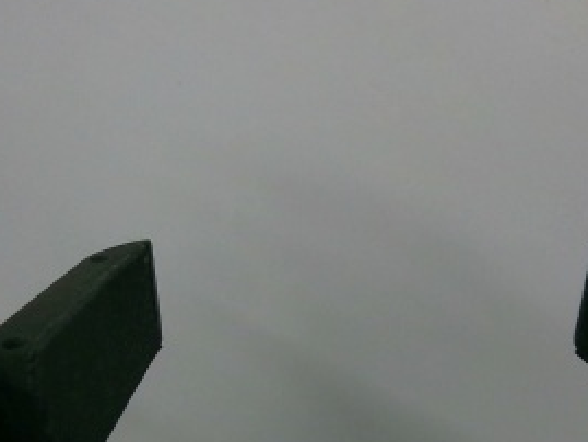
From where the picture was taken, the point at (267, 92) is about 8.6 in away.
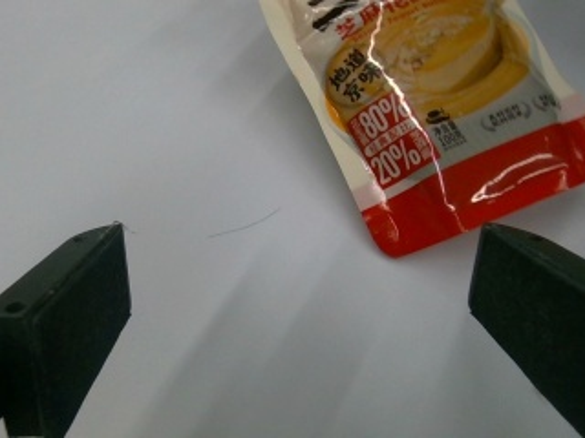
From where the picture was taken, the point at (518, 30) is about 5.7 in away.
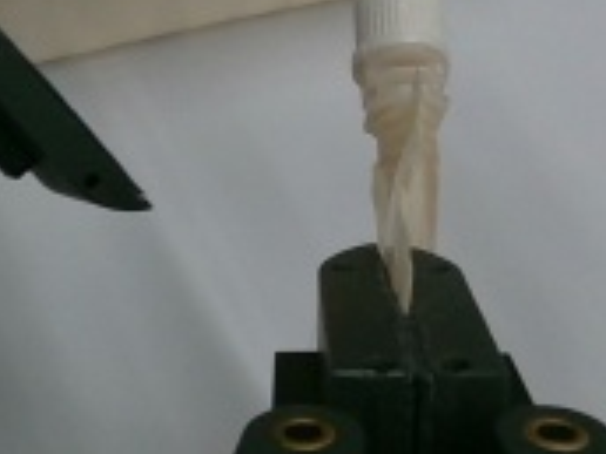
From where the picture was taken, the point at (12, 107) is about 5.2 in away.
